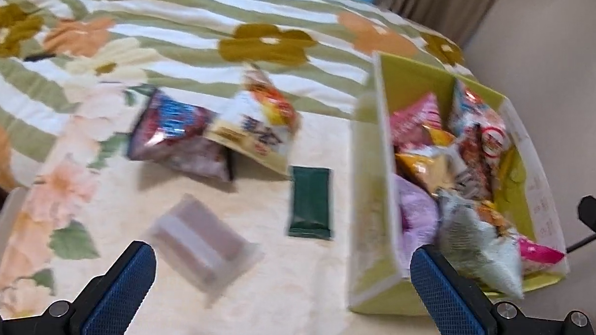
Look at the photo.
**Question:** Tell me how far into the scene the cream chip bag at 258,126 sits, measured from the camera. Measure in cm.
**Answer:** ~34.0 cm.

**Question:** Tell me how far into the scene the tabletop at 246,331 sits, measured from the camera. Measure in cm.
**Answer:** ~26.7 cm.

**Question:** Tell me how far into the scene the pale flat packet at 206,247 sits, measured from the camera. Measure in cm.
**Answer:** ~27.8 cm.

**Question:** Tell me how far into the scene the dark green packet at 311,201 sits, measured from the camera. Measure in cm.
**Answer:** ~36.4 cm.

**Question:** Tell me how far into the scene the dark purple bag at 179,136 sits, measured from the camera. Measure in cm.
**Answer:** ~30.9 cm.

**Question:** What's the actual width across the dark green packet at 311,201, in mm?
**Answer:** ~51 mm.

